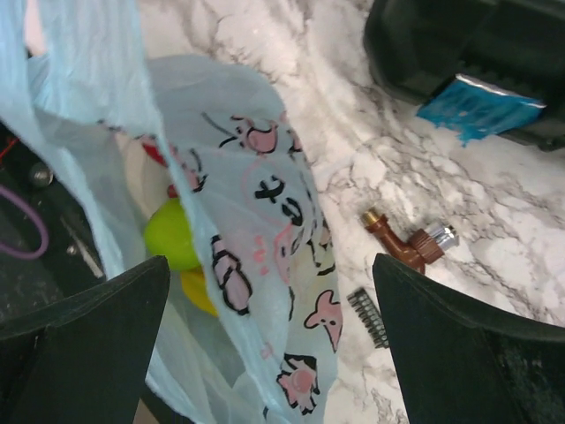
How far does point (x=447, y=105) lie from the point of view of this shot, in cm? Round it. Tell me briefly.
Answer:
It's about 28 cm away.
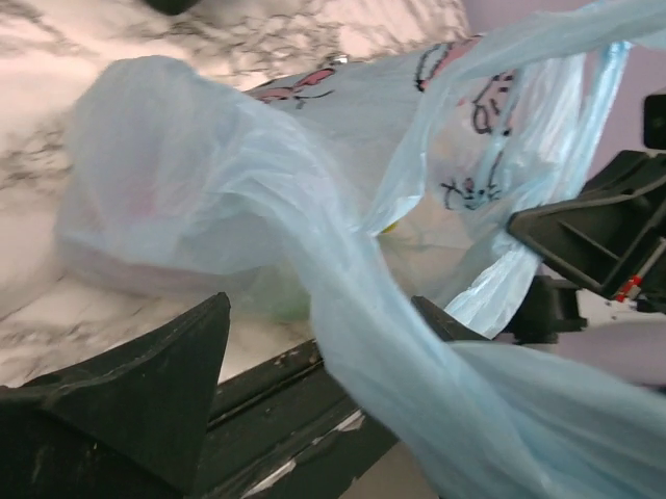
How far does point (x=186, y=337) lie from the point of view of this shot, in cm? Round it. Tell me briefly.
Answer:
It's about 11 cm away.
